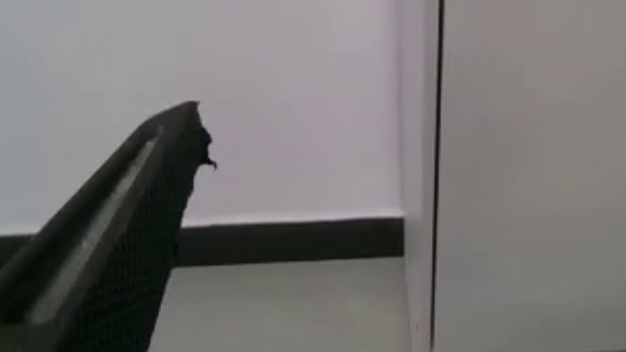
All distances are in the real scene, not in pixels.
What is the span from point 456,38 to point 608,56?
0.329 ft

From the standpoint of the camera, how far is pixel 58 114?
761 millimetres

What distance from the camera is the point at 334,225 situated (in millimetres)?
837

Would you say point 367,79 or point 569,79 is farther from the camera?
point 367,79

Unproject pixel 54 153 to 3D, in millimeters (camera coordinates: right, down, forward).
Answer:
(-288, -26, 793)

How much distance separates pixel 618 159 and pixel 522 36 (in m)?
0.133

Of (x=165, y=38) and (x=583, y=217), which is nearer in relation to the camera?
(x=583, y=217)

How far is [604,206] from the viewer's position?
484 mm

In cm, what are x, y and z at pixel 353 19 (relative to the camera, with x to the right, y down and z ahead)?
(4.0, -15.8, 67.2)

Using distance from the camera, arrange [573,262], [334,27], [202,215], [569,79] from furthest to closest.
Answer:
[202,215], [334,27], [573,262], [569,79]

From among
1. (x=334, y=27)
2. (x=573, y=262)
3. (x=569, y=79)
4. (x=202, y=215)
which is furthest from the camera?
(x=202, y=215)

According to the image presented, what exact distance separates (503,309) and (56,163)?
52.8cm

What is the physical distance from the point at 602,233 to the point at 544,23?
0.661 feet

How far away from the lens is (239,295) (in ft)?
2.777

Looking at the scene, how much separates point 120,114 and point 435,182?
415 millimetres

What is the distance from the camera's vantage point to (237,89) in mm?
730

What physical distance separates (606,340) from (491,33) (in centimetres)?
35.9

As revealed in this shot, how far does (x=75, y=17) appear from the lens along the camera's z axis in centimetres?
68.9

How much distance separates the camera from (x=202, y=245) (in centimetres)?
85.6

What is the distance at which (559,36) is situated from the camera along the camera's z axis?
389 mm

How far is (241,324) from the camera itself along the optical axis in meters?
0.820

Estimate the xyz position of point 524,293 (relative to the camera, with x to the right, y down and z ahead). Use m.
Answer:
(0.176, 0.099, 0.549)

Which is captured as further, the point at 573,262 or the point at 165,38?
the point at 165,38
